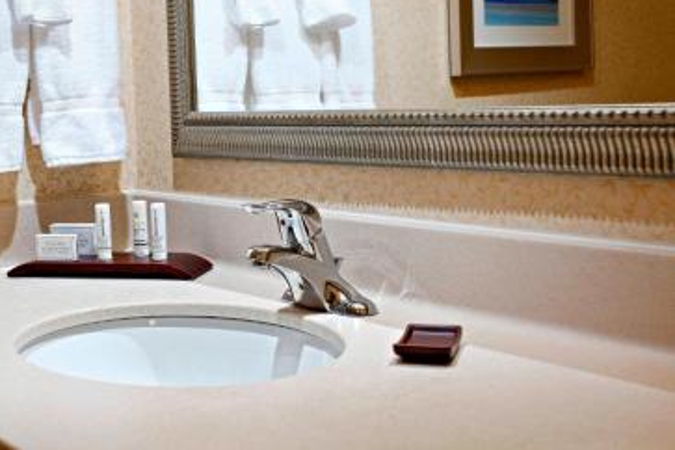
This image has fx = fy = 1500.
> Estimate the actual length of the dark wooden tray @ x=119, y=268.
1ft
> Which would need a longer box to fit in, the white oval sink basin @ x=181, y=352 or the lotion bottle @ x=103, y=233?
The white oval sink basin
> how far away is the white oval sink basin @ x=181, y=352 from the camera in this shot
6ft
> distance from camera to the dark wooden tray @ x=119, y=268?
7ft
